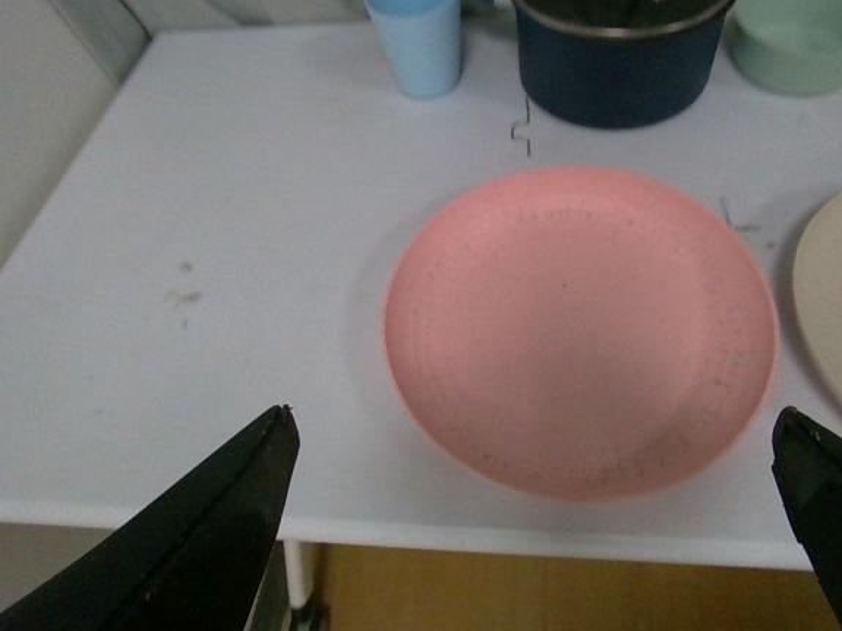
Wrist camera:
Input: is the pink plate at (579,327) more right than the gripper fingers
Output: Yep
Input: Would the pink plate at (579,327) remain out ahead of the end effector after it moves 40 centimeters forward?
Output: Nope
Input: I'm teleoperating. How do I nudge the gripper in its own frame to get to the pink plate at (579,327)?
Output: Right: 6.1 centimeters, then down: 13.6 centimeters, then forward: 22.8 centimeters
